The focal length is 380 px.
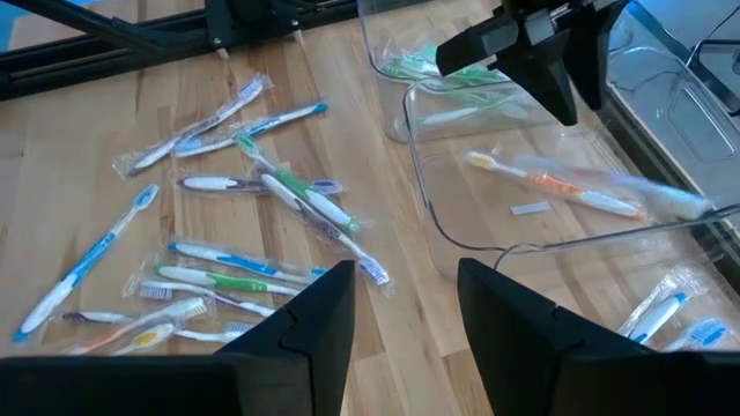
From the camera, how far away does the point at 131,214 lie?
0.395m

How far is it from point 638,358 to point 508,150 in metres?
0.400

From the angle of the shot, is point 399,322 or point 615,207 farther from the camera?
point 615,207

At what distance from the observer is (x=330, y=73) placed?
49.0cm

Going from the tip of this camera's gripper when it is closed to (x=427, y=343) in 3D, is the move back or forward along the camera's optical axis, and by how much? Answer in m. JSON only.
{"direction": "forward", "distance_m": 0.212}

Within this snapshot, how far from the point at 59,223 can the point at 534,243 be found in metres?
0.496

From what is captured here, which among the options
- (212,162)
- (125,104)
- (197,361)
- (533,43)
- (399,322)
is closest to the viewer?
(197,361)

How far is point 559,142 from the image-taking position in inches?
16.48

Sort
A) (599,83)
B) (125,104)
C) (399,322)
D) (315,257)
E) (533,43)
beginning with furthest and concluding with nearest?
(125,104) → (315,257) → (399,322) → (599,83) → (533,43)

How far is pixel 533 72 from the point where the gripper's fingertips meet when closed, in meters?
0.229

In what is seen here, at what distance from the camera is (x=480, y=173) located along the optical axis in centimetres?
40.5

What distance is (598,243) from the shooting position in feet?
1.179

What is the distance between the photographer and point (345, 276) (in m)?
0.090

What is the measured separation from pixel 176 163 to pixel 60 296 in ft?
0.561

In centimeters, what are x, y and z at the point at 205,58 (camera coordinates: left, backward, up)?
(23.9, -51.6, 20.7)

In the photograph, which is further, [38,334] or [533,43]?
[38,334]

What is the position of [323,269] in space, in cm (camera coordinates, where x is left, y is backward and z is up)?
(5.2, -35.9, -6.0)

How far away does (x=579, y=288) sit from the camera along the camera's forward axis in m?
0.339

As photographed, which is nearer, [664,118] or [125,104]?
[664,118]

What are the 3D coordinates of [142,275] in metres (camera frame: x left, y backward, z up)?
(0.231, -0.364, -0.067)

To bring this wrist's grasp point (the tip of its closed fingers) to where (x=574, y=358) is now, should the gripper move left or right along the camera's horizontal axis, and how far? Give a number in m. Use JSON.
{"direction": "right", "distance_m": 0.018}

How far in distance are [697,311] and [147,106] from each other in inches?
24.95

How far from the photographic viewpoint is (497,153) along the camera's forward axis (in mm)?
415

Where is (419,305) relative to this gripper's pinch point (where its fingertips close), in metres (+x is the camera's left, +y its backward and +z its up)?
(-0.027, -0.230, -0.071)

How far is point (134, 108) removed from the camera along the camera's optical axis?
0.476m

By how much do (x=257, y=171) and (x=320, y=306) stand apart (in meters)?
0.369

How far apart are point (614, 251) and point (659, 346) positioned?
88 mm
